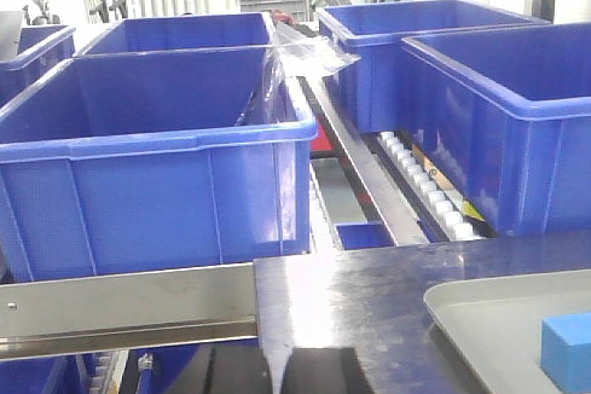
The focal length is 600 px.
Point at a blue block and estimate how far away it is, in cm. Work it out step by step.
Pixel: (584, 352)
Edges: (584, 313), (584, 393)
Size in the image = 393 - 313 = 80 px
Real size ≈ 4.9 cm
Depth = focal length * real size / size in the image = 600 * 4.9 / 80 = 36.8 cm
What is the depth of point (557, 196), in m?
0.628
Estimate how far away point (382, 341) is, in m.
0.441
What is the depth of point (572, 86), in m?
1.020
